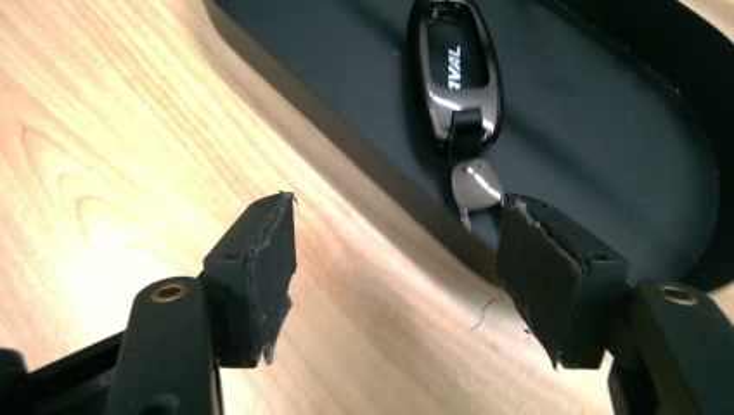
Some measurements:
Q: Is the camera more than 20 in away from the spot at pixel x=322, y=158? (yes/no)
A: No
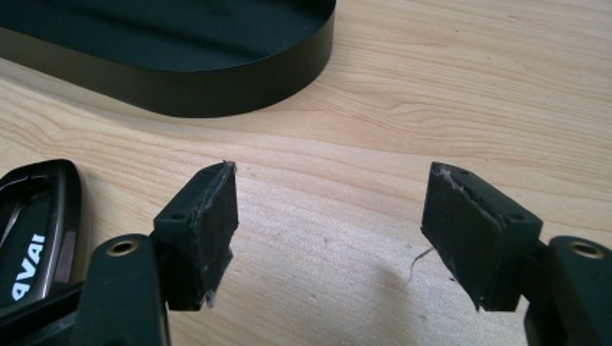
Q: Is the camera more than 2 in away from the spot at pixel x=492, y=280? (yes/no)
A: Yes
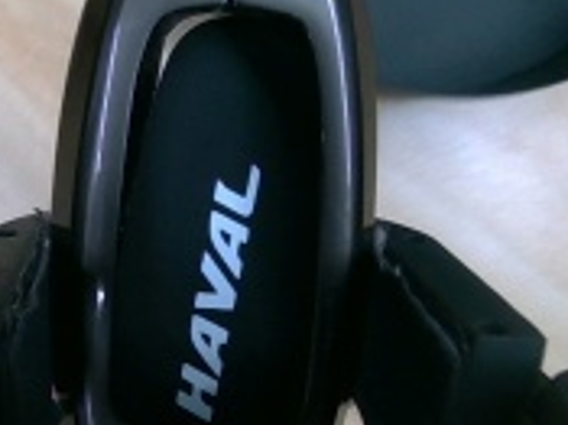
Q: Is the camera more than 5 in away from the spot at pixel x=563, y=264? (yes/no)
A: Yes
